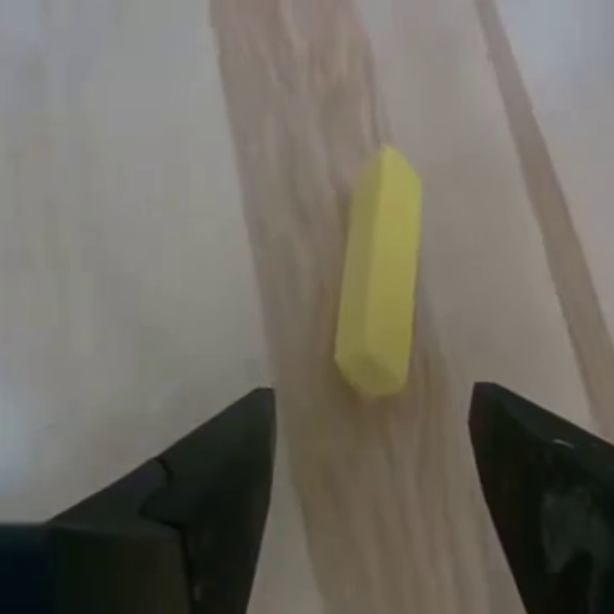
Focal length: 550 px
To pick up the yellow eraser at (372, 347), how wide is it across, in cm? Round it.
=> 2 cm
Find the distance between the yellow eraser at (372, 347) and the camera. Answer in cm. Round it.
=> 13 cm
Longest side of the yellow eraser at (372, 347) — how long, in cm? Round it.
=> 7 cm
